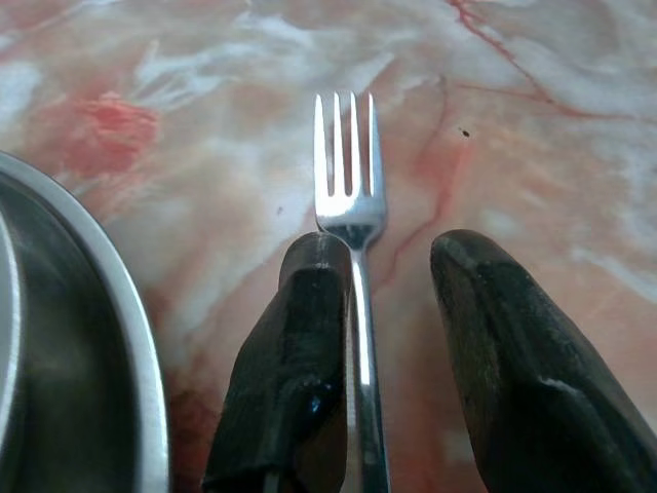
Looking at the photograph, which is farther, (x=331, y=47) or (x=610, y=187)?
(x=331, y=47)

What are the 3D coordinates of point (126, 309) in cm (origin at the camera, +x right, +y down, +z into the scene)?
(-4.1, 1.4, 8.3)

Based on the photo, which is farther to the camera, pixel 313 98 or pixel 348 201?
pixel 313 98

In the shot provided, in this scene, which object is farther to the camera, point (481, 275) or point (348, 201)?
point (348, 201)

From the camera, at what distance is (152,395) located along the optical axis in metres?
0.07

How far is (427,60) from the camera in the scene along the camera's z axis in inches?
7.08

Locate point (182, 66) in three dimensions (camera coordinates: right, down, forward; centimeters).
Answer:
(-6.1, -7.4, 17.4)

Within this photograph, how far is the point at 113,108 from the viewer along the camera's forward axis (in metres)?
0.16

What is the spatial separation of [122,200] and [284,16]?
0.12 metres

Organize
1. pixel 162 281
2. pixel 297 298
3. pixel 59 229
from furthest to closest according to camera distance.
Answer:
pixel 162 281 > pixel 59 229 > pixel 297 298

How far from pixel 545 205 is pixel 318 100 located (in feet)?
0.30

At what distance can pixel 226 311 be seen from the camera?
0.11 m

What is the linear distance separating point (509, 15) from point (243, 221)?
17.2 cm

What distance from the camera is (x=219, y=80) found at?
171 millimetres

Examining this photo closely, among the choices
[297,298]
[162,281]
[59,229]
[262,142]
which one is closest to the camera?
[297,298]

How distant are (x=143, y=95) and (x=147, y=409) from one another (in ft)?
0.45

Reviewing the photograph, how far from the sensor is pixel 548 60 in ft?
0.60

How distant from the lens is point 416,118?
6.28 inches

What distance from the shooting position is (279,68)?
173 millimetres

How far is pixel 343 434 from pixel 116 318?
0.168ft

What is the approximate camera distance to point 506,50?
18.6cm

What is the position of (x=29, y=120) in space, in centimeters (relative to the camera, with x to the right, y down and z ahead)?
(-11.3, -4.5, 15.5)

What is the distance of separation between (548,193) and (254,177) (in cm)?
10.2
